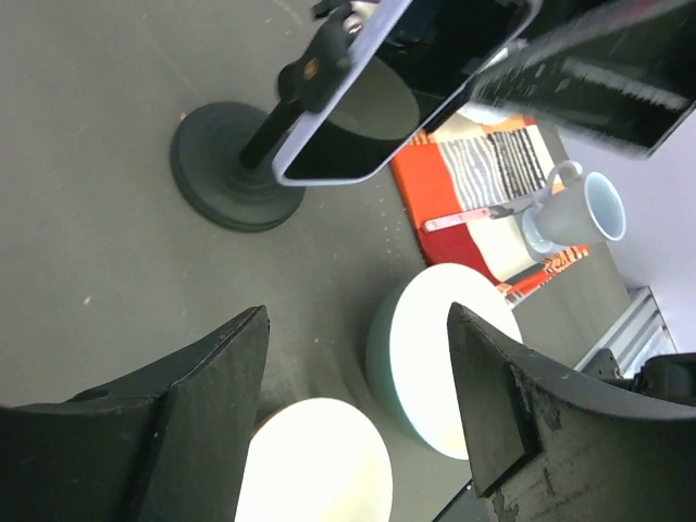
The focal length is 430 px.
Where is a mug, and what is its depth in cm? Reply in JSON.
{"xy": [585, 214], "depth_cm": 48.4}
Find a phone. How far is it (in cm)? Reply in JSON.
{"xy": [419, 49], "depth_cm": 19.7}
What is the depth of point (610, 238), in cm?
48.8
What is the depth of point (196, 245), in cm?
32.1
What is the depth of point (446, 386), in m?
0.403
